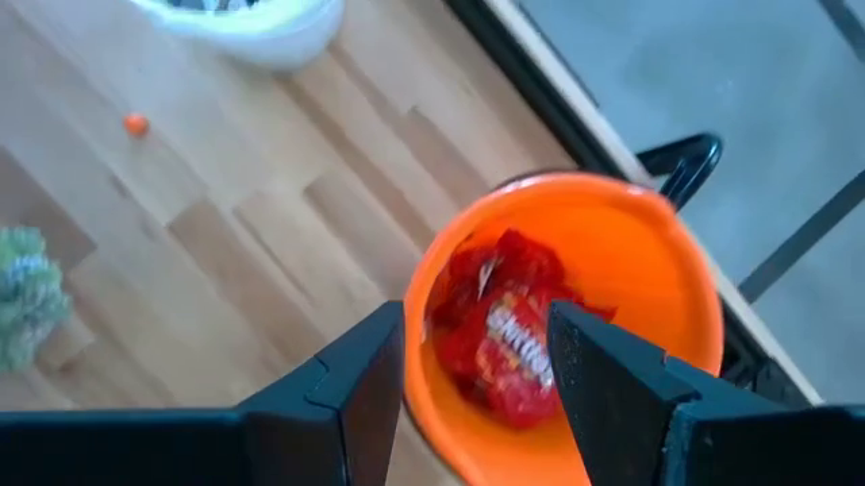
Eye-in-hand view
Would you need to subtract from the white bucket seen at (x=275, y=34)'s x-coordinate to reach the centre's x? No.
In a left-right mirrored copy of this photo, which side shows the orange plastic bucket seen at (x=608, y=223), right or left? Left.
